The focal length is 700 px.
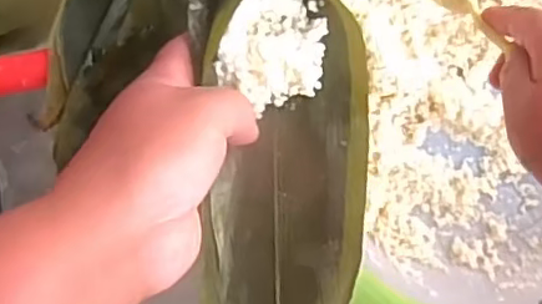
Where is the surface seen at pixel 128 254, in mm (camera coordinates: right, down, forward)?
(-54, 39, 270)

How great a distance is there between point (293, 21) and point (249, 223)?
0.11 metres

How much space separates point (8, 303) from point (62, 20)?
0.656 ft

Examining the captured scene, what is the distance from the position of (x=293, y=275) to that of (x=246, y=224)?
34mm

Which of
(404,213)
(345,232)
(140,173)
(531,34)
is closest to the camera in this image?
(140,173)

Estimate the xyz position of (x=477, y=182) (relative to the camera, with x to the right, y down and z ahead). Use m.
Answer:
(0.160, 0.024, 0.535)

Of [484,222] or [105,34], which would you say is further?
[484,222]

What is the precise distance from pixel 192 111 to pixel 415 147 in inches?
11.22

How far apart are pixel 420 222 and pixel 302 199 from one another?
222mm

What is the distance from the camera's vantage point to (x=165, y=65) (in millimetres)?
324

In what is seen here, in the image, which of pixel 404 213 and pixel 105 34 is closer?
pixel 105 34

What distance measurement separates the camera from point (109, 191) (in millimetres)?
264

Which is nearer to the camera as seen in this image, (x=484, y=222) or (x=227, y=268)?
(x=227, y=268)

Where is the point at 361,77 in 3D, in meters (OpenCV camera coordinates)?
(0.046, -0.037, 0.348)

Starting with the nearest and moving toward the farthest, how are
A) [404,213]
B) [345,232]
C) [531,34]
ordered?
[345,232], [531,34], [404,213]

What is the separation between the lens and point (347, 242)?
0.32 m

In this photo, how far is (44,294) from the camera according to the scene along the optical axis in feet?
0.83

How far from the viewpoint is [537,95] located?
35.0cm

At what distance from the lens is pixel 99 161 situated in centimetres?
26.9

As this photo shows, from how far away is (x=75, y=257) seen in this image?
0.26 m

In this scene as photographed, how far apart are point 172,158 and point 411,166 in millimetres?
285

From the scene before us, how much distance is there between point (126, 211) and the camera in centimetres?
26.6

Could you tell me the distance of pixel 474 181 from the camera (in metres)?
0.54
